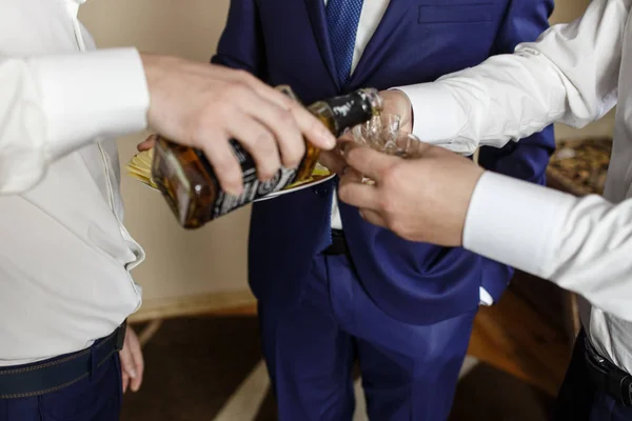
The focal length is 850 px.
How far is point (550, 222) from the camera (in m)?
0.975
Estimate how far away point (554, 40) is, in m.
1.277
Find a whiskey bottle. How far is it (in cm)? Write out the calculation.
Pixel: (202, 178)
Opposite edges: (164, 197), (381, 104)
Span in the image = √((381 - 164)² + (197 - 104)²) = 236 px
True span ≈ 25.0 cm
Distance = focal length × true span / span in the image = 850 × 25.0 / 236 = 90.0 cm
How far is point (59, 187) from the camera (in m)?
1.047
